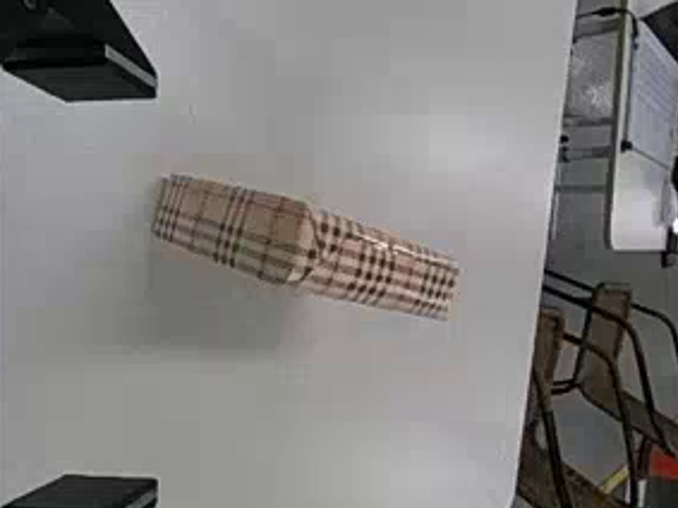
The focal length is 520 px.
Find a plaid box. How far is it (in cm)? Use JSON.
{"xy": [259, 233], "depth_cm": 18.8}
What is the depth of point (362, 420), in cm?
37.3
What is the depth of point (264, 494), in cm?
31.3
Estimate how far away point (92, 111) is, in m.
0.22
